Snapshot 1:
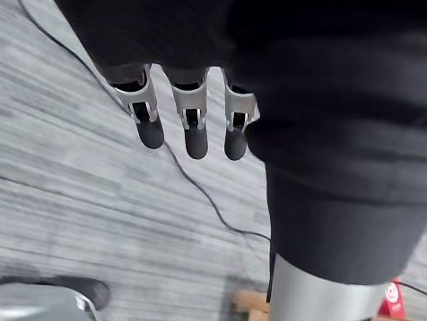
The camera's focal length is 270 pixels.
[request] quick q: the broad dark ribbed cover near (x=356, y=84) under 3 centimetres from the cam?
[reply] no
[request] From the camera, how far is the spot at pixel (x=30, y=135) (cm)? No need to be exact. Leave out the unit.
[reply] 57
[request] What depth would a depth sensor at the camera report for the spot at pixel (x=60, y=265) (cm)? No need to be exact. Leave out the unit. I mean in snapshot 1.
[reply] 53
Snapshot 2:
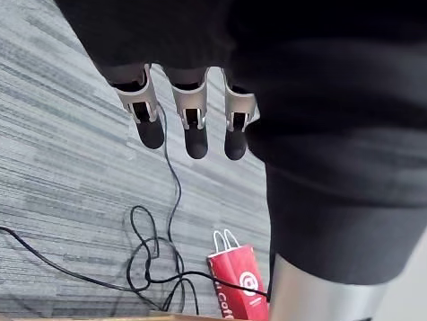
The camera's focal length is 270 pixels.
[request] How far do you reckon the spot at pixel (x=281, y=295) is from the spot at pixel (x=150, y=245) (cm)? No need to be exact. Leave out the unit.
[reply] 74
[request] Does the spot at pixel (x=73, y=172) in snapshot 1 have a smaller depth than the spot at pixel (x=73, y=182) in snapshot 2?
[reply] yes
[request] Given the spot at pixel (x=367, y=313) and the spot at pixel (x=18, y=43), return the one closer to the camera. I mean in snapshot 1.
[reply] spot at pixel (x=367, y=313)
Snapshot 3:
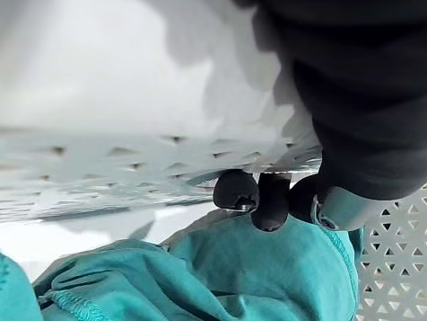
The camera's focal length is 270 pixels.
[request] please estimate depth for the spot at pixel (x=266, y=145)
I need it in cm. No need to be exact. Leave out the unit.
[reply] 8
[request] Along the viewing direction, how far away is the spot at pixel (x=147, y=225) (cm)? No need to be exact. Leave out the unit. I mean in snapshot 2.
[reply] 77
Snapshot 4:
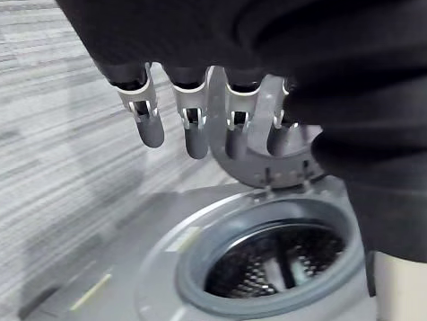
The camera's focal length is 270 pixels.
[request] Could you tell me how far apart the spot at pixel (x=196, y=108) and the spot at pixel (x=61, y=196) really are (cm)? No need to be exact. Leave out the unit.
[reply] 61
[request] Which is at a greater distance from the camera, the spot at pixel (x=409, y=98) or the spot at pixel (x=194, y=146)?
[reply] spot at pixel (x=194, y=146)
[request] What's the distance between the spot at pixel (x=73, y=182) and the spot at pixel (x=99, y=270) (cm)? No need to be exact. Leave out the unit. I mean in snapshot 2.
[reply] 21
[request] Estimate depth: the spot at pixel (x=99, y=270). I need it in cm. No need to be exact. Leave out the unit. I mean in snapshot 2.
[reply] 65
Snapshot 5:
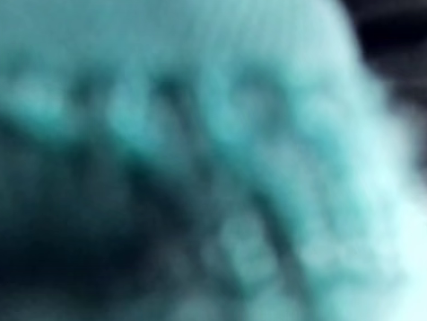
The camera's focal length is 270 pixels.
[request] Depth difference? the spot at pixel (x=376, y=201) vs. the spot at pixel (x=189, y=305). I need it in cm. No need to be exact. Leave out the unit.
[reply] 2
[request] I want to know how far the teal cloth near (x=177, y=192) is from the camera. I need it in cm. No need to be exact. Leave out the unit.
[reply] 5
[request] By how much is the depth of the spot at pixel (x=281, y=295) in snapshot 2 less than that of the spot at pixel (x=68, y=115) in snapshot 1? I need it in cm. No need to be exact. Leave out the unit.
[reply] 53
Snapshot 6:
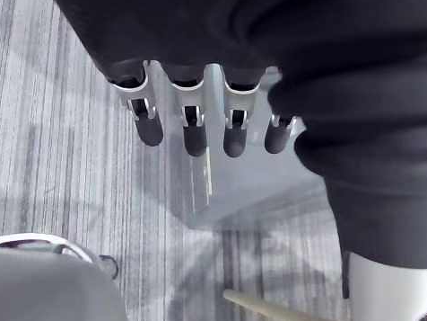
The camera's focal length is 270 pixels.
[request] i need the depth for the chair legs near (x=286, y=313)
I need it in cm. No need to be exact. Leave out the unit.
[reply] 46
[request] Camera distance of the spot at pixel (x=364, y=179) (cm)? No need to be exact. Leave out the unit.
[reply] 6
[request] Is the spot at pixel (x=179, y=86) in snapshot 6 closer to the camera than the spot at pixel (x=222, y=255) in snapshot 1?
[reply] yes
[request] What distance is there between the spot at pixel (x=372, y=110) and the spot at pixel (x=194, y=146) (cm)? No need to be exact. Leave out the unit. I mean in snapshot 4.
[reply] 15
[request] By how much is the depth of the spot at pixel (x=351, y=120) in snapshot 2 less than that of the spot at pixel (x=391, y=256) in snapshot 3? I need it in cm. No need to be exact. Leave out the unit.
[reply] 13
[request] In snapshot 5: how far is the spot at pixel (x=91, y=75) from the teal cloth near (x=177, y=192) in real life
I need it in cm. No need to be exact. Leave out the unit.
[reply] 2
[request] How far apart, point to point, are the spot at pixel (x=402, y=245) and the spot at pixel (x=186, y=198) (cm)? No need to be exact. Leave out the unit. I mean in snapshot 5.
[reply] 5
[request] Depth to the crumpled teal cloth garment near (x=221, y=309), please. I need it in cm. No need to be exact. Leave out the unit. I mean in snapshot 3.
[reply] 12
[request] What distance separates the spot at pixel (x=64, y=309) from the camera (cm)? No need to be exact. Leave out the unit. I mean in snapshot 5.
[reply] 4
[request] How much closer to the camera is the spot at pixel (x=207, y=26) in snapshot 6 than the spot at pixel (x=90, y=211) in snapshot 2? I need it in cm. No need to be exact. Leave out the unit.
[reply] 61
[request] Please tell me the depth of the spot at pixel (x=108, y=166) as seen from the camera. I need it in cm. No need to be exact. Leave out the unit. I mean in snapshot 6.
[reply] 59
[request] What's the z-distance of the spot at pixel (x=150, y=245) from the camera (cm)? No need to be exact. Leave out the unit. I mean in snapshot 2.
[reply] 76
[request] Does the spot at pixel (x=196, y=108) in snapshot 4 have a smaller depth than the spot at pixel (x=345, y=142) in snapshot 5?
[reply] no
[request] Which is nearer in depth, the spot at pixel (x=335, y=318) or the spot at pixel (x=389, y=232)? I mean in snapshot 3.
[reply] spot at pixel (x=335, y=318)
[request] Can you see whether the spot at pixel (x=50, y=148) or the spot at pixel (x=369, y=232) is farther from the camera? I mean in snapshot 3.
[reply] spot at pixel (x=369, y=232)
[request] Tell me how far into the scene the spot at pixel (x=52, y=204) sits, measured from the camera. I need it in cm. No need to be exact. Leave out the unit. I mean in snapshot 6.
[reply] 55
